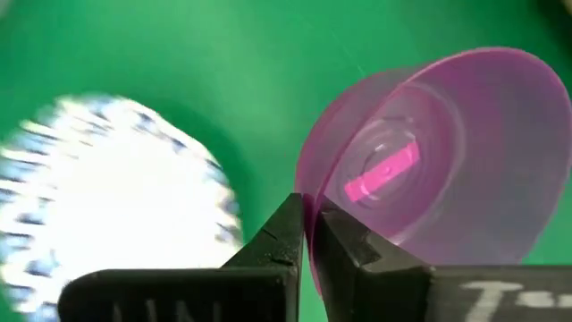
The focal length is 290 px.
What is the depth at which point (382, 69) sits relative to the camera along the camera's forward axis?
201 mm

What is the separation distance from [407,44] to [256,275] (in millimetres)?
207

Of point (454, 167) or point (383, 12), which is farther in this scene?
point (383, 12)

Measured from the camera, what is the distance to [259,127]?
0.721ft

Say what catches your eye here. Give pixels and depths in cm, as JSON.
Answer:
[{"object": "small purple bowl", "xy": [439, 153], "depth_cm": 14.9}]

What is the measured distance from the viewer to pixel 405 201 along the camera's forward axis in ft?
0.510

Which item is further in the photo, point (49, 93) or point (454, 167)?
point (49, 93)

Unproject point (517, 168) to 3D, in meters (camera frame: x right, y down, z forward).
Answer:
(0.111, 0.003, 0.137)

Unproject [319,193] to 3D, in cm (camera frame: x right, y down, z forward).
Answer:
(1.2, 1.0, 9.6)

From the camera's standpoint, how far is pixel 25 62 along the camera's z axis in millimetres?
250

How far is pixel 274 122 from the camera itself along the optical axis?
0.713 feet

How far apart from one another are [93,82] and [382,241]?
0.868 feet

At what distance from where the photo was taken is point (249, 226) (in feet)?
0.742

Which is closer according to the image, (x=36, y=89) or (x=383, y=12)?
(x=383, y=12)

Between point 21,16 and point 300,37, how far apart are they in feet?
0.794

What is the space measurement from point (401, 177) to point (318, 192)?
0.241 feet

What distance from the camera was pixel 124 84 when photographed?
23.6 cm

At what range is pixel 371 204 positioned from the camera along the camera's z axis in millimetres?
152
